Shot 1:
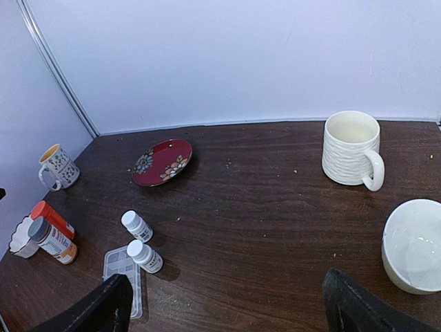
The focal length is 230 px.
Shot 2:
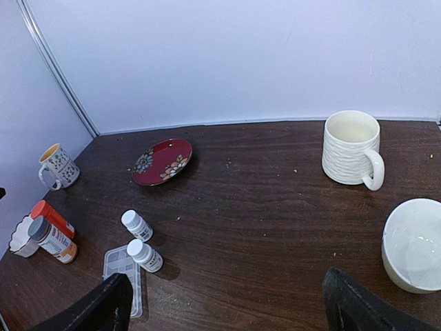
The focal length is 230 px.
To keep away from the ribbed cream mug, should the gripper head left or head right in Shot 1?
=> left
